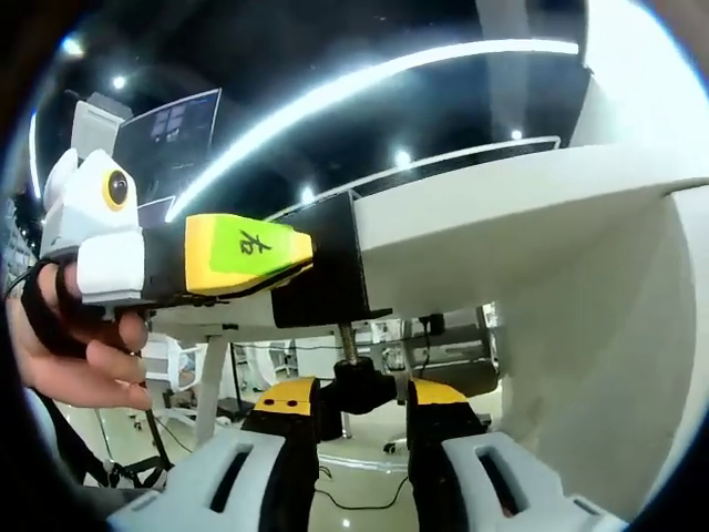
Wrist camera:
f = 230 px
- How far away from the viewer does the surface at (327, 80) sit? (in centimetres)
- 186.0 centimetres
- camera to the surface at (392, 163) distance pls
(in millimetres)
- 3234 millimetres
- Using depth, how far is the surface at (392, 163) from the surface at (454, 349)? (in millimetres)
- 2877 millimetres
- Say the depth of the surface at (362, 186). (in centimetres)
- 350.7 centimetres
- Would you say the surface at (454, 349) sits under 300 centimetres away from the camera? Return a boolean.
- true
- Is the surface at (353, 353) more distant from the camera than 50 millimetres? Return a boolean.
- true
